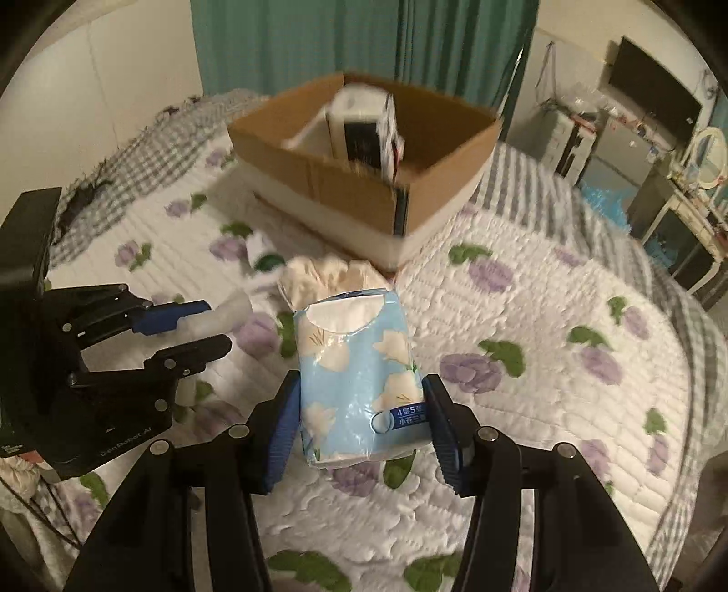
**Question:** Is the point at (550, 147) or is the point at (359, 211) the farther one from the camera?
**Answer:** The point at (550, 147)

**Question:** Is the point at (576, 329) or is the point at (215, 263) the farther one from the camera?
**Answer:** The point at (215, 263)

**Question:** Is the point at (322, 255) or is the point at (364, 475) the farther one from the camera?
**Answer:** The point at (322, 255)

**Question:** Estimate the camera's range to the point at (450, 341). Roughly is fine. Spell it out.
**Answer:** Two hundred twenty-five millimetres

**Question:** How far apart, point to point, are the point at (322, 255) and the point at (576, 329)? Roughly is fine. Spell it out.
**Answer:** Two hundred fifty-three millimetres

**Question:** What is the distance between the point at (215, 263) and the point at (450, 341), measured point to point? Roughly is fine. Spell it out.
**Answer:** Two hundred forty-four millimetres

